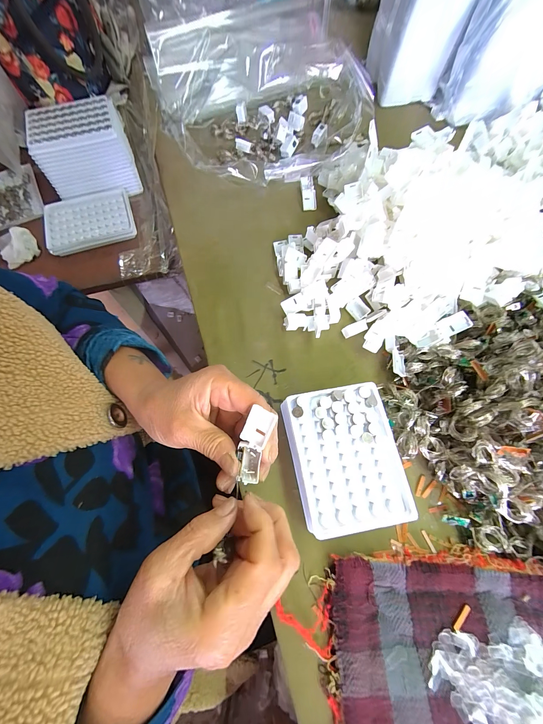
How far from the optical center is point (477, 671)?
210 millimetres

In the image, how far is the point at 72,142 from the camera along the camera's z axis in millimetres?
397

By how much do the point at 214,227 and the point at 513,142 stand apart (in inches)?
18.29

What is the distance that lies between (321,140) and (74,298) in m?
0.430

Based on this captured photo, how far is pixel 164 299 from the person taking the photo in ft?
3.440

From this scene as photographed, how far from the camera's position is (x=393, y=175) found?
28.6cm

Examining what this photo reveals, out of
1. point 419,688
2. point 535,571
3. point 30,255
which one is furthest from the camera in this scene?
point 30,255

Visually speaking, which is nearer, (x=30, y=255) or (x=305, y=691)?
(x=305, y=691)

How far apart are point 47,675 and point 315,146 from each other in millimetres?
625

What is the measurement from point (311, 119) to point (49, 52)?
40.9cm

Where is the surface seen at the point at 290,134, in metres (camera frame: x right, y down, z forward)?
(0.029, -0.359, 0.446)

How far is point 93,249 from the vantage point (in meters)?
0.420

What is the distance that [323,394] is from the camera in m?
0.277

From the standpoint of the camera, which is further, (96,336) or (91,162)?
(91,162)

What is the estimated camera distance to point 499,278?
31.4cm

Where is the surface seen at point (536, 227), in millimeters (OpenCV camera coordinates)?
(321, -161, 346)

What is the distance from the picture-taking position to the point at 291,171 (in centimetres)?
40.5

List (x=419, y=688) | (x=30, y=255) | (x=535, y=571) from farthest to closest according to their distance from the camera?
(x=30, y=255)
(x=535, y=571)
(x=419, y=688)

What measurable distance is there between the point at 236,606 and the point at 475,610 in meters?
0.233

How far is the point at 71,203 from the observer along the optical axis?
430mm

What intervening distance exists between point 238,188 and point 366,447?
0.406m

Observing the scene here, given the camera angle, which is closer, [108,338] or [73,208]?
[108,338]

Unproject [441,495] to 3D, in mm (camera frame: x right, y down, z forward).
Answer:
(172, 138, 275)
